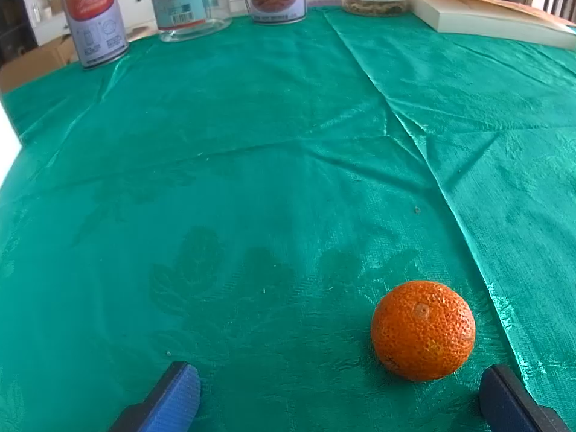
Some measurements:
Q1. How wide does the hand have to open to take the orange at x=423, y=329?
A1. The orange at x=423, y=329 measures 31 millimeters across.

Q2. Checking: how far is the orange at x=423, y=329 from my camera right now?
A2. The orange at x=423, y=329 lies at roughly 101 millimeters from the camera.

